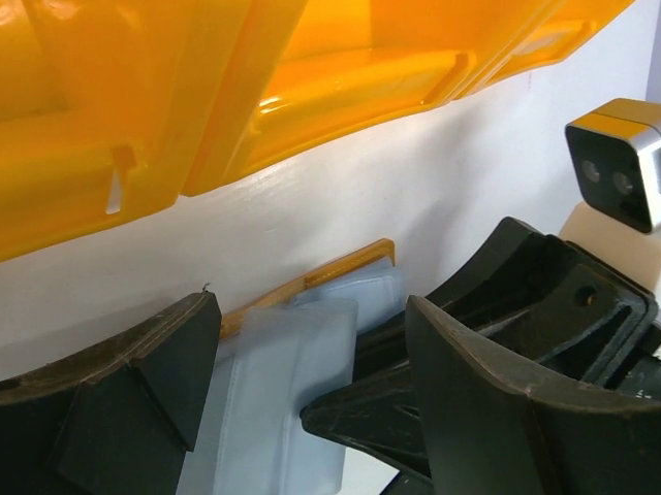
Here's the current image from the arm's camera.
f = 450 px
Query: So how much further back is the spot at (x=437, y=217) than the spot at (x=102, y=306), then? Answer in centimeters. Number only.
Result: 12.2
Query: Which one is deeper in the image, the spot at (x=506, y=40) or the bright orange three-compartment tray seen at (x=191, y=92)?
Result: spot at (x=506, y=40)
Query: What's the length of the vector from the bright orange three-compartment tray seen at (x=191, y=92) to the spot at (x=129, y=187)? Answer in centimeters. Number only.
Result: 2.9
Query: Which has the larger distance to the camera, the spot at (x=360, y=395) or the spot at (x=218, y=168)?
Result: spot at (x=360, y=395)
Query: How far does the spot at (x=360, y=395) sit from the spot at (x=218, y=168)? Answer in centimeters. Number only.
Result: 10.6
Query: In this image, is the spot at (x=129, y=187) over 20 centimetres away from the camera? Return a boolean.
Result: False
Query: Estimate the distance from the camera to the spot at (x=61, y=130). Answer in centimeters. Number only.
Result: 8.2
